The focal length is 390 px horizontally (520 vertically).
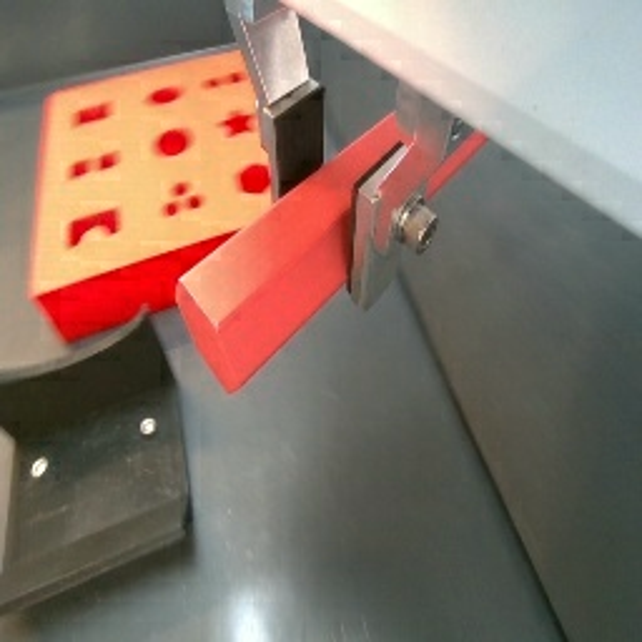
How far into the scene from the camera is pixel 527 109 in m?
0.062

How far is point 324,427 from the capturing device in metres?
0.299

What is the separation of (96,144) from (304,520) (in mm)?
331

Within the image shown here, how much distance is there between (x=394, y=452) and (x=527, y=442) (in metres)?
0.089

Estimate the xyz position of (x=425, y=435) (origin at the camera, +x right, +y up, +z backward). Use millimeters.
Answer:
(84, -65, -295)

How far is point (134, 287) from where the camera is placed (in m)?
0.324

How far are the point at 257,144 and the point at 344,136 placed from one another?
0.392 ft

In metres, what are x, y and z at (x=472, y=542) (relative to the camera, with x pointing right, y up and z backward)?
(0.106, -0.112, -0.260)

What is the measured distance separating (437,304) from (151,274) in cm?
23.8

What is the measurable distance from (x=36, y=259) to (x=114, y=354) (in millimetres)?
111

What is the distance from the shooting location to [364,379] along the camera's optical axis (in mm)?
317

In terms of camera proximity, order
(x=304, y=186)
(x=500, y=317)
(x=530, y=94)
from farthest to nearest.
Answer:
(x=500, y=317) > (x=304, y=186) > (x=530, y=94)

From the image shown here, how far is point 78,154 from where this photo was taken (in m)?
0.374

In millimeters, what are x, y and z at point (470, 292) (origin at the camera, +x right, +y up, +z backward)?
(122, 17, -305)

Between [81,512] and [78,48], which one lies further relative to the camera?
[78,48]

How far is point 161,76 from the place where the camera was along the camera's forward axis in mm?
436

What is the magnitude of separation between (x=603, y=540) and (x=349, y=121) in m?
0.370

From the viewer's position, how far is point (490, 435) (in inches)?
10.92

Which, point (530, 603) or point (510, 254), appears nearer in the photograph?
point (530, 603)

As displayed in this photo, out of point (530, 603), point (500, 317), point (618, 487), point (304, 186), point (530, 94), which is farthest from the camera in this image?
point (500, 317)

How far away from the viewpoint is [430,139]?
0.113m

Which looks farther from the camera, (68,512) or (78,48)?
(78,48)

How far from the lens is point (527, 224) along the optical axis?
28.1 centimetres
